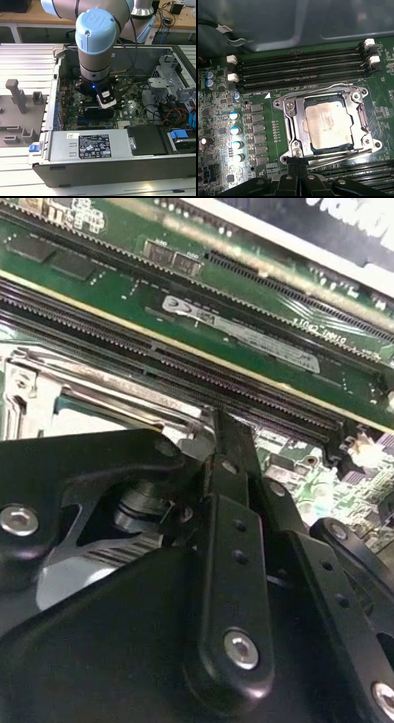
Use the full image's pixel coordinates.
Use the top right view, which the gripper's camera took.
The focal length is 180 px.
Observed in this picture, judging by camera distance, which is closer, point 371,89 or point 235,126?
point 235,126

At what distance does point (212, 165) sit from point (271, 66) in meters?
0.118

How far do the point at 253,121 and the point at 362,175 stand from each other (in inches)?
4.67

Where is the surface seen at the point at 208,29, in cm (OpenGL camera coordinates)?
(-7.9, 6.2, -15.3)

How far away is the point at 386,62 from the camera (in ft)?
0.680

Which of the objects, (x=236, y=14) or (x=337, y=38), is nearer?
(x=236, y=14)

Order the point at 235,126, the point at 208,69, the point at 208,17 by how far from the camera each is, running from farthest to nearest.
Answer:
the point at 208,69 > the point at 235,126 > the point at 208,17

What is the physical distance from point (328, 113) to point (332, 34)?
0.087 meters

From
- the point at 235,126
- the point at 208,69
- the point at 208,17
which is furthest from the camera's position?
the point at 208,69

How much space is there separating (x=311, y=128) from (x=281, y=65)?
0.249 feet

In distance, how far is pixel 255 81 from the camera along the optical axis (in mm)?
188

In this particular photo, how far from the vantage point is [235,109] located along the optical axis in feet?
0.598

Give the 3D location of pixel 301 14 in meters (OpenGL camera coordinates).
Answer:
(0.005, 0.075, -0.159)

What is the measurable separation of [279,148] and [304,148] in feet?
0.084

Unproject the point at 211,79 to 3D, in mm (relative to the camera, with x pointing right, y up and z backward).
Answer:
(-89, 19, -180)

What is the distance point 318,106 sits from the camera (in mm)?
180

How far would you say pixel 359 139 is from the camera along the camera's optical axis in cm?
17.6

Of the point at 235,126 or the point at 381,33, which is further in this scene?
the point at 381,33

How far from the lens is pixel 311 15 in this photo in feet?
0.527

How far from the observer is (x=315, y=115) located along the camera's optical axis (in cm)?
17.8

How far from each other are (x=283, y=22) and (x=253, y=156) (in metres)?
0.133

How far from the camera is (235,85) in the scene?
0.557 ft

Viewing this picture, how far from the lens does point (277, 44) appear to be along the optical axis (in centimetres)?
20.1
